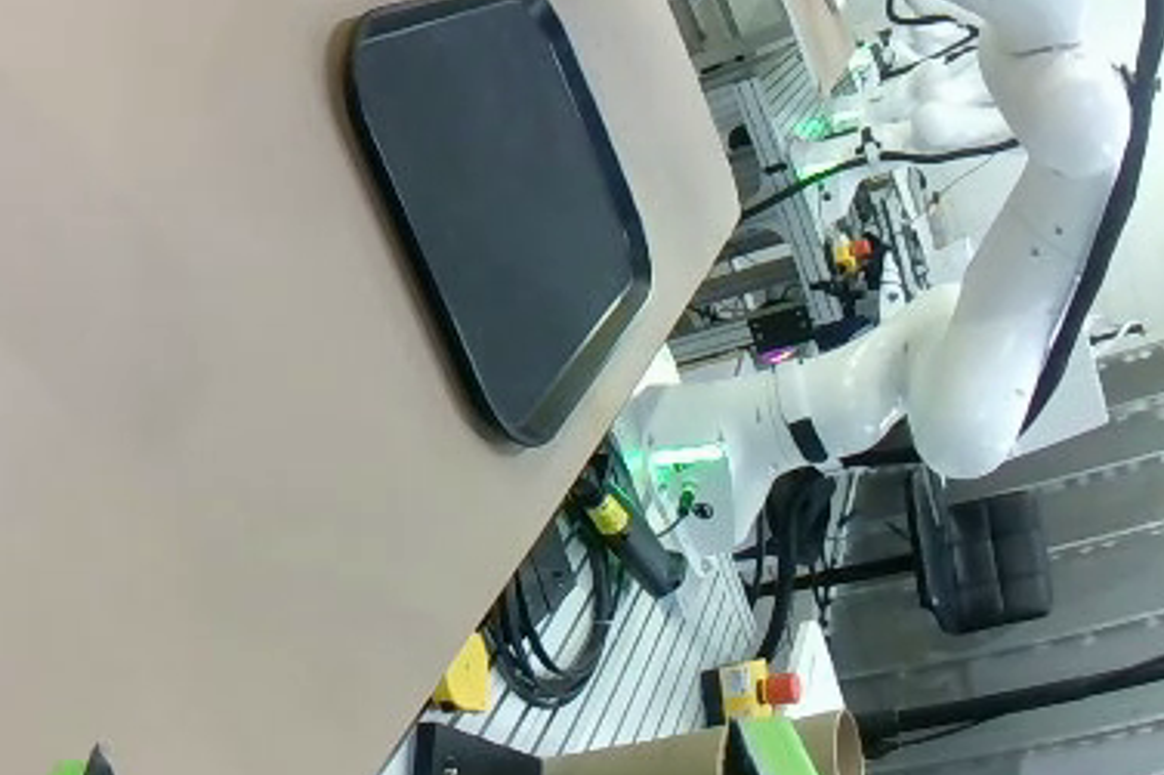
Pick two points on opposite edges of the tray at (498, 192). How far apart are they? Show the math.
Physical span ≈ 26.5 cm
Edges: (423, 0), (588, 386)
Span in the image = √((588 - 423)² + (386 - 0)²) = 420 px
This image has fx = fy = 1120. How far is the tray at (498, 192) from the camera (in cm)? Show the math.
Distance = focal length × physical span / span in the image = 1120 × 26.5 / 420 = 70.7 cm
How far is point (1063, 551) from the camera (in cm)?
396.2
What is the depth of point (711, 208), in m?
1.115
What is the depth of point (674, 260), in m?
0.959
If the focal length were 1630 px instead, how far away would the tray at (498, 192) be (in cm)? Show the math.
Distance = focal length × physical span / span in the image = 1630 × 26.5 / 420 = 102.8 cm
